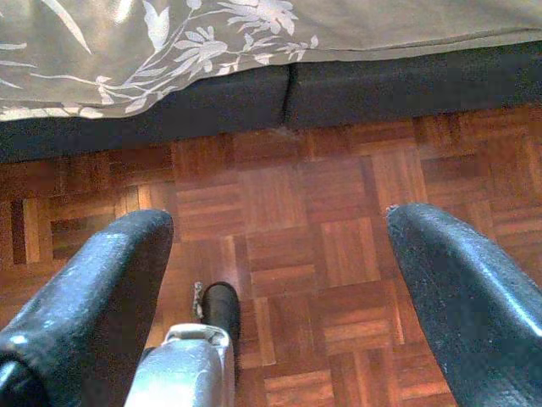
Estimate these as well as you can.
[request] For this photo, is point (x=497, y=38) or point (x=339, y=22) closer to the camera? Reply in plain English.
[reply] The nearer one is point (x=339, y=22).
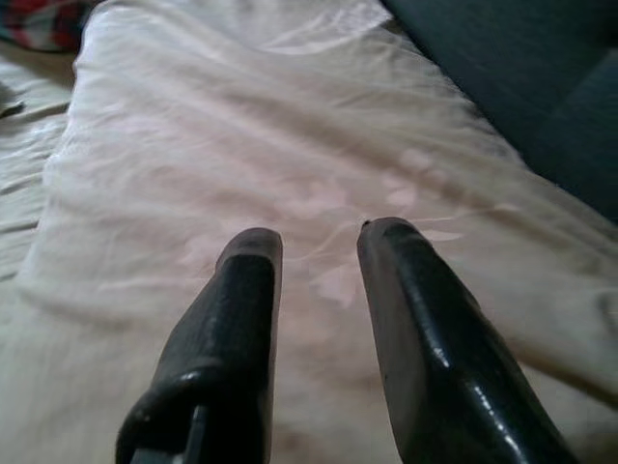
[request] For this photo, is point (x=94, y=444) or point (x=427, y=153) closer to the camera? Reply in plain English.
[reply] The nearer one is point (x=94, y=444).
